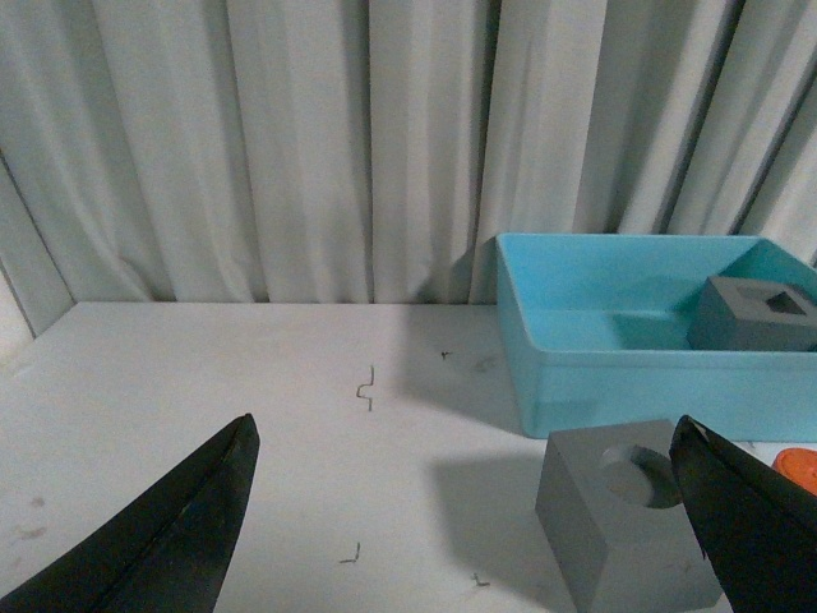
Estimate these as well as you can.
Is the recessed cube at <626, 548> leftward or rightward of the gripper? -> The recessed cube at <626, 548> is positioned to the gripper's right.
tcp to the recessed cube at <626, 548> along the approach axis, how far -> The remaining forward travel before the fingers are even with the recessed cube at <626, 548> is 9.7 cm.
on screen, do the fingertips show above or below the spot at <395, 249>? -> The fingertips appear below the spot at <395, 249> in the picture.
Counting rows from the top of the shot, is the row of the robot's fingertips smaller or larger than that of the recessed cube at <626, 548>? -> The row number is smaller for the robot's fingertips.
